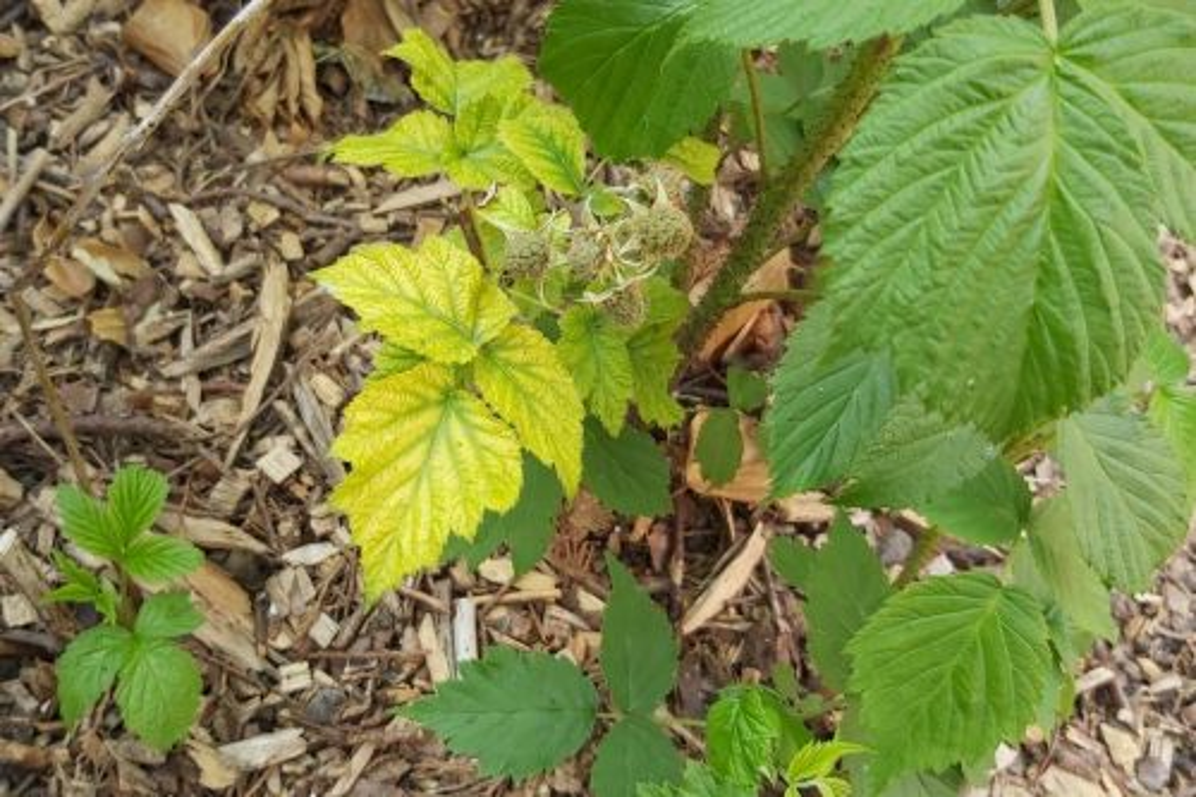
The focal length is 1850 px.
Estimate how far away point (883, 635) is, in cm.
61.5
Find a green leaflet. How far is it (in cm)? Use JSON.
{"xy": [1001, 226], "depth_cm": 48.4}
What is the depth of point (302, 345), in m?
0.83
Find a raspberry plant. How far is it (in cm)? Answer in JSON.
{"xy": [125, 616], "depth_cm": 73.7}
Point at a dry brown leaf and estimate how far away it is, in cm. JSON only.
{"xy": [747, 309], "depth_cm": 85.2}
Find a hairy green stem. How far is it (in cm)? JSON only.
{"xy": [790, 187], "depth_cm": 67.3}
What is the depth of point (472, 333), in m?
0.59
